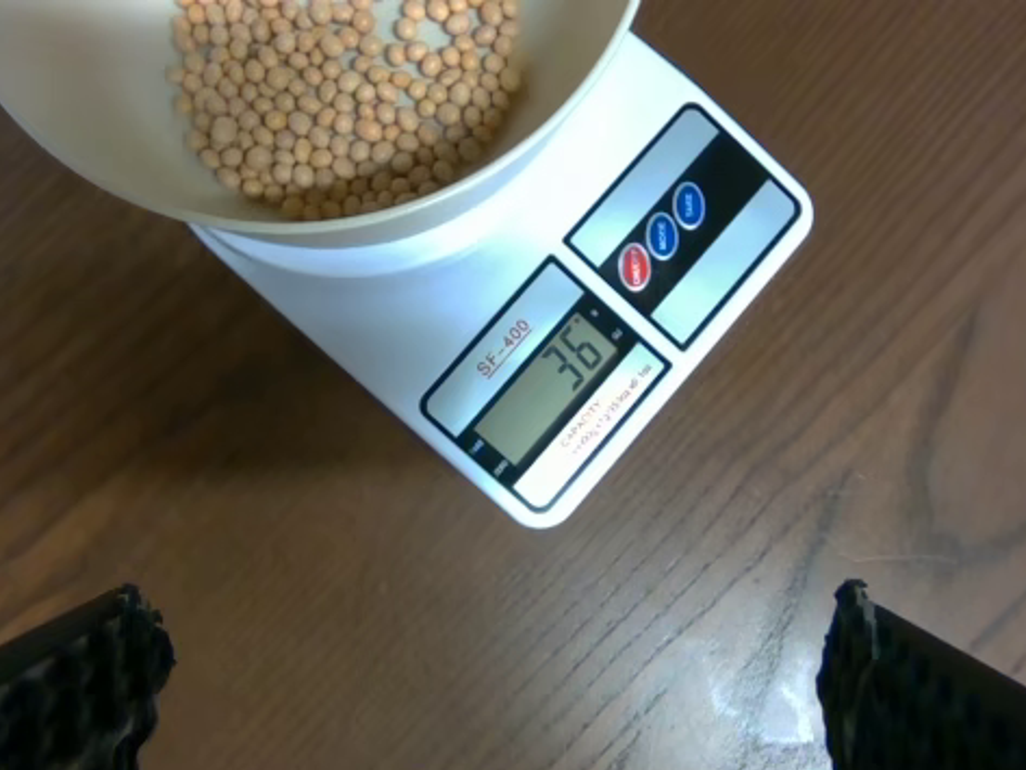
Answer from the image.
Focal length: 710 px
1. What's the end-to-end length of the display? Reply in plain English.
Around 5.2 centimeters, longest side.
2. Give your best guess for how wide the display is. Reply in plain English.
About 1.9 centimeters, judging by the image.
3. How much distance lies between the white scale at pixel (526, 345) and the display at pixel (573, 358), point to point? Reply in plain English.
I'd say 1.7 centimeters.
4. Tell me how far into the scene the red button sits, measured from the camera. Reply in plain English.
It's about 24.2 centimeters away.
